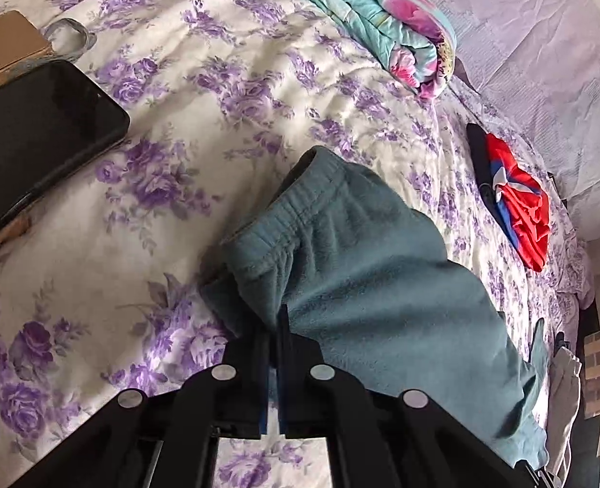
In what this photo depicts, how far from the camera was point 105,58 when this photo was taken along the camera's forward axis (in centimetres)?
13.0

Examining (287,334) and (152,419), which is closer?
(152,419)

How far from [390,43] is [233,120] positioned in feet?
1.12

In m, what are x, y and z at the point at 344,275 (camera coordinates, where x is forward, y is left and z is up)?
(0.138, -0.021, -0.014)

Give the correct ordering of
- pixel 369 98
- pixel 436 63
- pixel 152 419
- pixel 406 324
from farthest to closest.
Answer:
pixel 436 63 > pixel 369 98 > pixel 406 324 > pixel 152 419

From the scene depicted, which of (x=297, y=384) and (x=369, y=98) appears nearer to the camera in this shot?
(x=297, y=384)

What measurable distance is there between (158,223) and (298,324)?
7.3 centimetres

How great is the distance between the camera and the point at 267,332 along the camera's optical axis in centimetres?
10.4

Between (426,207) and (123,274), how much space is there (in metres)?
0.25

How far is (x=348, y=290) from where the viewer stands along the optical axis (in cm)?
13.9

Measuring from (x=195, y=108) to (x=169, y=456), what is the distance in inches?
6.44

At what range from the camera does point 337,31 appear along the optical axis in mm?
330

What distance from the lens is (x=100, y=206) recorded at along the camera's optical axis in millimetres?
99

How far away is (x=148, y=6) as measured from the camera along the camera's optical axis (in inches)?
6.32

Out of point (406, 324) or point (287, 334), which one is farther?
point (406, 324)

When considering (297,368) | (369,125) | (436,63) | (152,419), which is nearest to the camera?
(152,419)

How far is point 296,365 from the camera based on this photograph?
0.08 m

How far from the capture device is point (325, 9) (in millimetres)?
347

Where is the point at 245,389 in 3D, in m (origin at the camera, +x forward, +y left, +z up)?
(0.073, 0.014, -0.040)

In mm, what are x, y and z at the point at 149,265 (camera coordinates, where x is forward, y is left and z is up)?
(103, 57, -9)

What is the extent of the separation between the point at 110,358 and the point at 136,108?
13.2 cm

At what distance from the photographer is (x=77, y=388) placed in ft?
0.23

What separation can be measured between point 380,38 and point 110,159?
0.41 m
